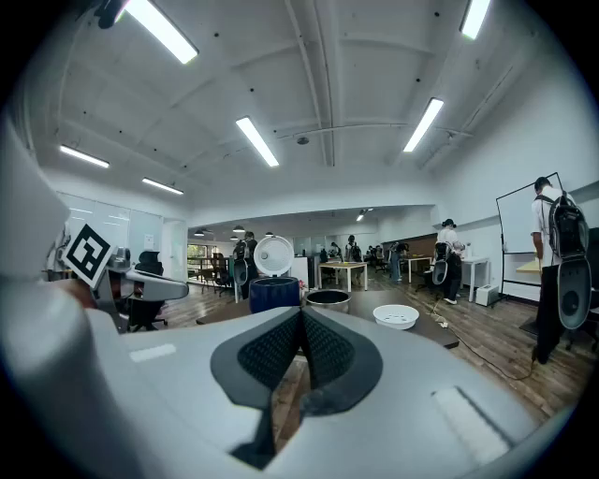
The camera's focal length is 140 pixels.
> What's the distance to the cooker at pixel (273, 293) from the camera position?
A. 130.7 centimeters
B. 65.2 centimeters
B. 65.2 centimeters
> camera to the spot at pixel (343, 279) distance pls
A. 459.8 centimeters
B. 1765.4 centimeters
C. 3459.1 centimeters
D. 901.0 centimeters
A. 459.8 centimeters
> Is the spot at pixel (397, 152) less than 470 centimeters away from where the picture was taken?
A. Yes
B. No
A. Yes
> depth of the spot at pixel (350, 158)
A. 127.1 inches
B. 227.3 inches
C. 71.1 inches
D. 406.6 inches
A. 127.1 inches
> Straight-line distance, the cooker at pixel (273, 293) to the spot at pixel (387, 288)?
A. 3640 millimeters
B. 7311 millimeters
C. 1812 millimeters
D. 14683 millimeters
A. 3640 millimeters
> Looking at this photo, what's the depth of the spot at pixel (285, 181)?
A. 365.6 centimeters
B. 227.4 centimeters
A. 365.6 centimeters
